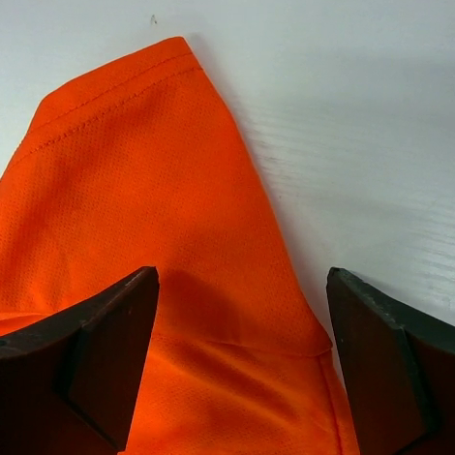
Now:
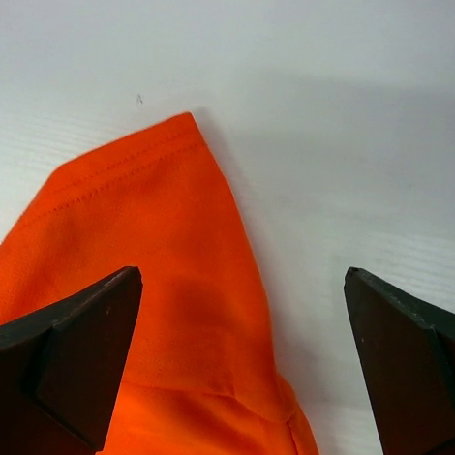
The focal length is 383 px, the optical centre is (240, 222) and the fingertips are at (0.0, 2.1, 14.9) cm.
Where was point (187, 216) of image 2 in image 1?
[186, 149]
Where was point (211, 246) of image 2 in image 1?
[214, 182]
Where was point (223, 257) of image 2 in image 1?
[228, 194]
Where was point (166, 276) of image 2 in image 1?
[167, 216]
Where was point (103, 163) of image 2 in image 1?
[88, 92]
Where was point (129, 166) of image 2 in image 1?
[118, 95]
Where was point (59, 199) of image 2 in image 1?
[44, 136]
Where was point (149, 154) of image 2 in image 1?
[140, 80]
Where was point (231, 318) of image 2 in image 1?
[242, 259]
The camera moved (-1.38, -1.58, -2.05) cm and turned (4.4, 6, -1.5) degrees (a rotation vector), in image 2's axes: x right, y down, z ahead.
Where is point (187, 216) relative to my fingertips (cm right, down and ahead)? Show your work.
Same point in image 1: (186, 149)
Lens distortion: small
Corrected for the turn = (186, 149) rotated by (-4.4, -6, 1.5) degrees = (147, 176)
Disparity in x = 147 - 187 = -40 px
Pixels from centre = 147 - 240 = -93 px
Depth = (focal length * move right - pixels from centre * move ahead) / disparity = (383 * (-1.38) - (-93) * (-2.05)) / (-40) = (-528.54 - 190.65) / (-40) = -719.19 / (-40) = 18.0 cm
Right of the camera = (x - centre x) * depth / focal length = (187 - 240) * 18.0 / 383 = -2.5 cm
Down from the camera = (y - centre y) * depth / focal length = (216 - 222) * 18.0 / 383 = -0.3 cm
From the fingertips = (right, down, depth) - fingertips = (-2.5, -0.3, 18.0) - (0.0, 2.1, 14.9) = (-2.5, -2.4, 3.1) cm
Between the fingers? no
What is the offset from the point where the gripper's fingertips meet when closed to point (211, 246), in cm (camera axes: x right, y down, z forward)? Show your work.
Same point in image 1: (214, 182)
Lens distortion: small
Corrected for the turn = (214, 182) rotated by (-4.4, -6, 1.5) degrees = (174, 210)
Disparity in x = 174 - 211 = -37 px
Pixels from centre = 174 - 240 = -66 px
Depth = (focal length * move right - pixels from centre * move ahead) / disparity = (383 * (-1.38) - (-66) * (-2.05)) / (-37) = (-528.54 - 135.3) / (-37) = -663.84 / (-37) = 17.9 cm
Right of the camera = (x - centre x) * depth / focal length = (211 - 240) * 17.9 / 383 = -1.4 cm
Down from the camera = (y - centre y) * depth / focal length = (246 - 222) * 17.9 / 383 = 1.1 cm
From the fingertips = (right, down, depth) - fingertips = (-1.4, 1.1, 17.9) - (0.0, 2.1, 14.9) = (-1.4, -1.0, 3.0) cm
Between the fingers? no
